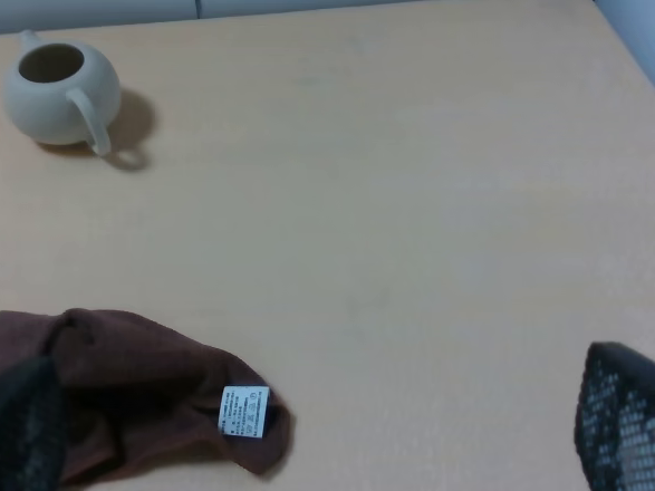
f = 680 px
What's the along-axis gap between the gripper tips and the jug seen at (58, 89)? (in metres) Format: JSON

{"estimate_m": 0.401}

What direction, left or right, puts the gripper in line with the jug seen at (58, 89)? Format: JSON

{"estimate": "left"}

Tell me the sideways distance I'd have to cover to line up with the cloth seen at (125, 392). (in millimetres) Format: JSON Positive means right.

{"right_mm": -91}

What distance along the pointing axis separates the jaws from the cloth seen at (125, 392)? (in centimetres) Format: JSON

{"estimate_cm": 21.0}

